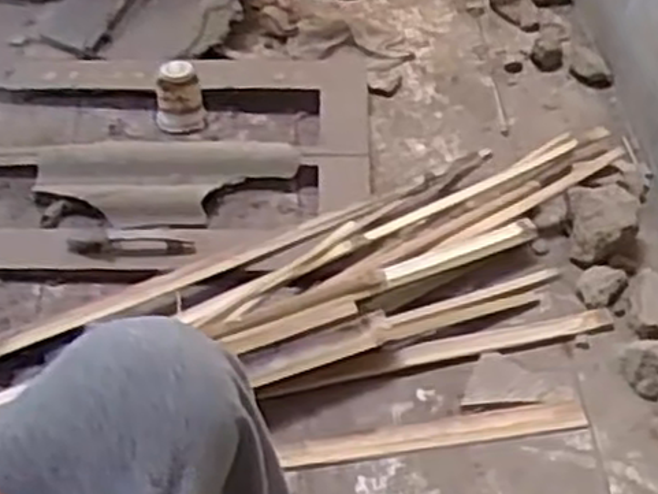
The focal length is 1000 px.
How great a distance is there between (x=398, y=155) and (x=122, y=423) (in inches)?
36.63

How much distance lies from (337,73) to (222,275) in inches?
16.63

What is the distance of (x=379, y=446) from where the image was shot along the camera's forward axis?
1015 millimetres

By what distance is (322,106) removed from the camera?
1.41 metres

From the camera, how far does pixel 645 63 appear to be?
1.37m

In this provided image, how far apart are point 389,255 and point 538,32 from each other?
581 millimetres

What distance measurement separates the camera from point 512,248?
3.973ft

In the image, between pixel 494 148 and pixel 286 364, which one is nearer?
pixel 286 364

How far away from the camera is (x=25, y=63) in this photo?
1.50 metres

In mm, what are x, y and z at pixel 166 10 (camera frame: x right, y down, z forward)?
(-248, -361, 1536)

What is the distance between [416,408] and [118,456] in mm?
630

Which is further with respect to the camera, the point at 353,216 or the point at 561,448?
the point at 353,216

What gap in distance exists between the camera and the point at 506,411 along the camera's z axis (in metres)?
1.06

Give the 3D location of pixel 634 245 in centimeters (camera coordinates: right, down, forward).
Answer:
(36.6, -0.2, 118.3)

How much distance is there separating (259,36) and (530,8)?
431 millimetres

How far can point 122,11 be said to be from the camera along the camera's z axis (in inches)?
60.76

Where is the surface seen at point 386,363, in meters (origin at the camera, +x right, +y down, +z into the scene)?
(0.062, 0.126, 1.076)

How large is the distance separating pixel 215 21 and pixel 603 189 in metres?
0.67

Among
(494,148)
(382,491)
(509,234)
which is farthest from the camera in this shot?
(494,148)

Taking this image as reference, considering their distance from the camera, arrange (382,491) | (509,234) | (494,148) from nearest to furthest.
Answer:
(382,491) < (509,234) < (494,148)

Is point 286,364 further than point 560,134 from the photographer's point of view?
No

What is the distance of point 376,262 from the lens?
45.53 inches

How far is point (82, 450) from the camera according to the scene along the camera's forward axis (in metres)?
0.47
